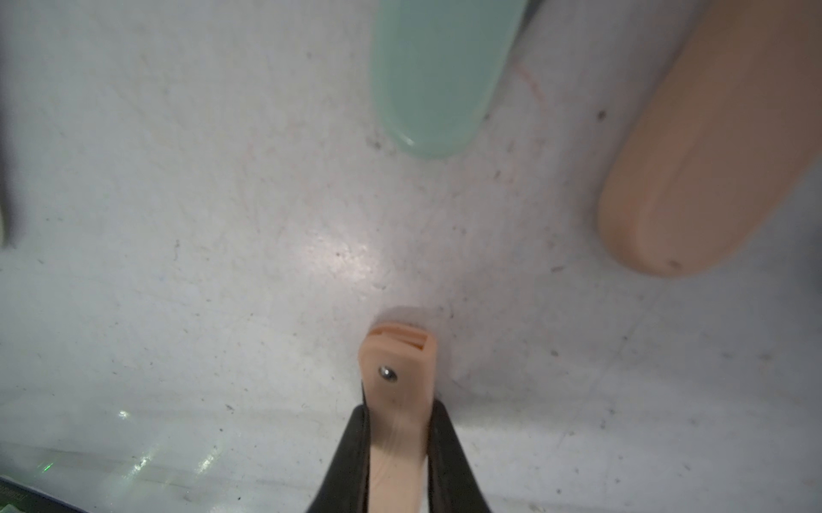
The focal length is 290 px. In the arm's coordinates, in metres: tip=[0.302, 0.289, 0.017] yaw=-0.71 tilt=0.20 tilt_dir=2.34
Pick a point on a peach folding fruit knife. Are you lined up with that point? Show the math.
Peach folding fruit knife: at (397, 400)
Spot straight below the gripper: (400, 420)
Error right in the image ≈ 0.001 m
Error up in the image ≈ 0.017 m
Image right, in the arm's axes = (cos(yaw), sin(yaw)) = (cos(-0.71), sin(-0.71)) = (0.758, -0.652)
Image up, in the arm's axes = (-sin(yaw), cos(yaw)) = (0.652, 0.758)
Move = error right × image right + error up × image up = 0.001 × (0.758, -0.652) + 0.017 × (0.652, 0.758) = (0.012, 0.012) m
Goal = tip + move = (0.302, 0.289) + (0.012, 0.012) = (0.314, 0.301) m
Distance to move = √(0.012² + 0.012²) = 0.017 m
Lined up (within 0.02 m)? 0.017 < 0.02, so yes
